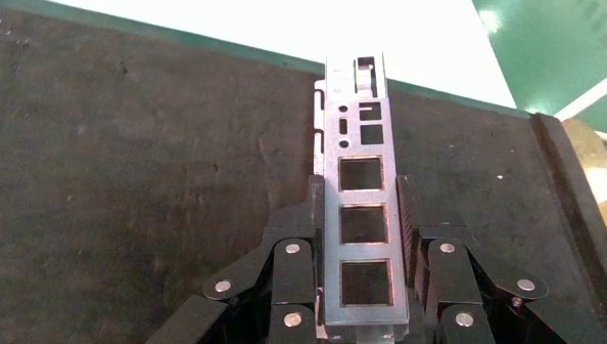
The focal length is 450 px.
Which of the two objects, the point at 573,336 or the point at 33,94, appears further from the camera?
the point at 33,94

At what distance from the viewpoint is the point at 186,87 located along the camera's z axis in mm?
195

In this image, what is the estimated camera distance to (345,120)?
18.0 cm

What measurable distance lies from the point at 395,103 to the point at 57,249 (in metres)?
0.174

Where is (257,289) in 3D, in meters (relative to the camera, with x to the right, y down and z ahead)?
(-0.011, 0.029, 0.108)

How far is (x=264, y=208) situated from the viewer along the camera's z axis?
0.608 feet

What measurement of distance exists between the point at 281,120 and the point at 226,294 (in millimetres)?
116

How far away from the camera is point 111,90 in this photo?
181 millimetres

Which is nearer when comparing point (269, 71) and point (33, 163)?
point (33, 163)

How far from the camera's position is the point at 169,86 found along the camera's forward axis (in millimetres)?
192

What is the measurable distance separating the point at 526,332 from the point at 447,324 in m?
0.022

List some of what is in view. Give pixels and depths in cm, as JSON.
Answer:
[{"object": "black container", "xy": [86, 196], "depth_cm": 16.0}]

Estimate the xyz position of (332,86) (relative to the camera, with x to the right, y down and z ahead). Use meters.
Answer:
(0.013, -0.036, 0.188)

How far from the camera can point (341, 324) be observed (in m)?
0.137

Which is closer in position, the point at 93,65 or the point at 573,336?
the point at 573,336

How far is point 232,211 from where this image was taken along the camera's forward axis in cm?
17.9

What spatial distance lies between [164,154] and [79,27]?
0.063 meters

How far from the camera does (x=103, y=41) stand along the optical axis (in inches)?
7.42
